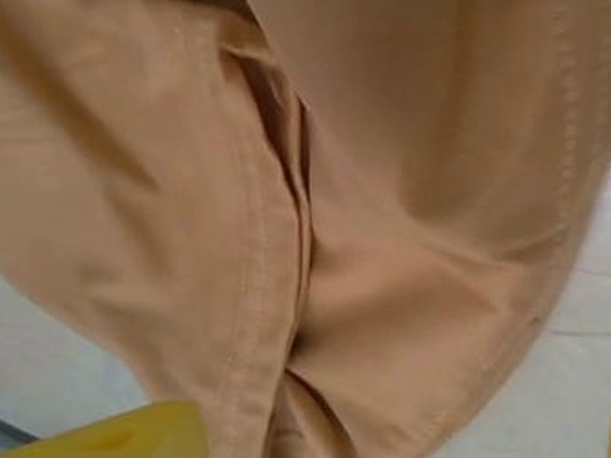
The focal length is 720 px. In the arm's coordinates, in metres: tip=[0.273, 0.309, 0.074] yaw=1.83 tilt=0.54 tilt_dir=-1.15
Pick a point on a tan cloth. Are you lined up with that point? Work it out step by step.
Tan cloth: pixel (257, 196)
Where the gripper would land: (564, 203)
Error right in the image ~ -0.081 m
Error up in the image ~ -0.026 m
Image right, in the arm's axes = (cos(yaw), sin(yaw)) = (cos(1.83), sin(1.83)) = (-0.256, 0.967)
Image up, in the arm's axes = (-sin(yaw), cos(yaw)) = (-0.967, -0.256)
Move = error right * image right + error up * image up = -0.081 * (-0.256, 0.967) + (-0.026) * (-0.967, -0.256) = (0.046, -0.072) m
Goal = tip + move = (0.273, 0.309) + (0.046, -0.072) = (0.319, 0.237) m
Distance to move = sqrt(0.046**2 + (-0.072)**2) = 0.085 m
Lined up (within 0.02 m)? 0.085 >= 0.02, so no
